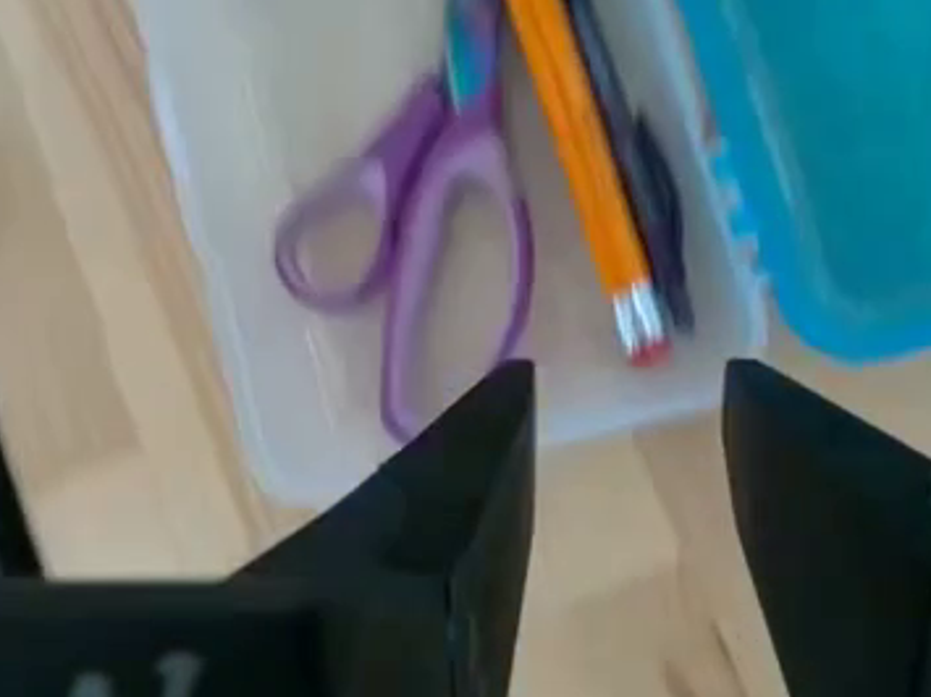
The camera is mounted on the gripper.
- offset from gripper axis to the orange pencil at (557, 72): Left: 12 millimetres; up: 21 millimetres.
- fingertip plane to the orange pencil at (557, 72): 128 millimetres.
